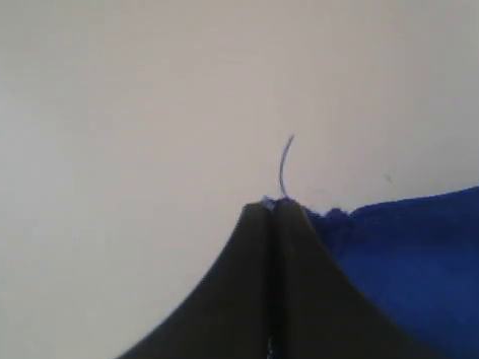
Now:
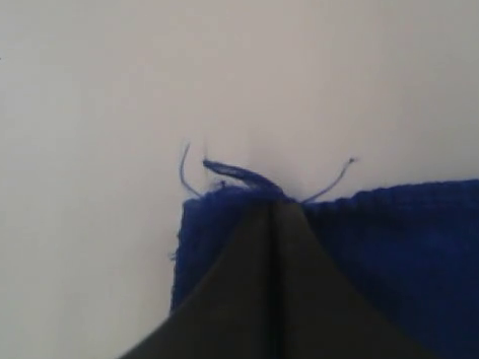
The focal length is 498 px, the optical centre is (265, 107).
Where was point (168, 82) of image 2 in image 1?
[186, 82]
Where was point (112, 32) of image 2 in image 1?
[162, 66]
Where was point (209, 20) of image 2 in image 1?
[201, 59]
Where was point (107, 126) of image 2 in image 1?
[163, 98]
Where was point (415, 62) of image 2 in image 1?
[280, 69]
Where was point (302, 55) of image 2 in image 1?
[238, 69]
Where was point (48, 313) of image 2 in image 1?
[149, 157]
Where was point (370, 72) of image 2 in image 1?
[263, 74]
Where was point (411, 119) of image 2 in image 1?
[277, 88]
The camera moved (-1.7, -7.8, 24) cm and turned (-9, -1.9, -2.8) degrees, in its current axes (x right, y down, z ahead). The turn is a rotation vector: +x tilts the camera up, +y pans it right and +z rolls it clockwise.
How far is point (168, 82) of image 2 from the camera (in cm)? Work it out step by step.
Match in image 1: (186, 82)
Lens distortion: small
With the camera's turn undone = (186, 82) rotated by (9, 1.9, 2.8) degrees = (205, -1)
Shift in y = -1 − 82 = -83 px
Pixels from centre = -1 − 107 = -108 px
Depth = (focal length × move down − pixels from centre × move ahead) / shift = (498 × (-7.8) − (-108) × 24) / (-83) = (-3884.4 − (-2592)) / (-83) = -1292.4 / (-83) = 15.6 cm
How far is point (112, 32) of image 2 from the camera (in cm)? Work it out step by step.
Match in image 1: (162, 66)
Lens distortion: small
With the camera's turn undone = (162, 66) rotated by (9, 1.9, 2.8) degrees = (181, -19)
Shift in x = 181 − 112 = 69 px
Pixels from centre = 181 − 265 = -84 px
Depth = (focal length × move right − pixels from centre × move ahead) / shift = (498 × (-1.7) − (-84) × 24) / 69 = (-846.6 − (-2016)) / 69 = 1169.4 / 69 = 16.9 cm
